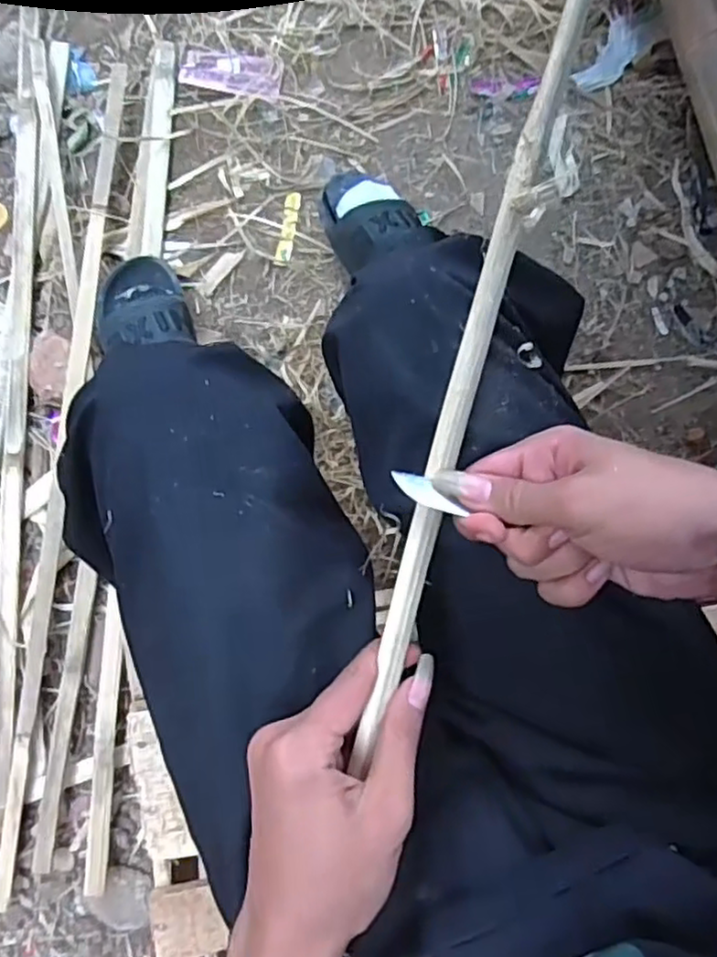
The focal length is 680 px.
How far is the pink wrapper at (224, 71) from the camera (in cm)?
84.5
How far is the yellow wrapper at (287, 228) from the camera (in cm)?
84.3
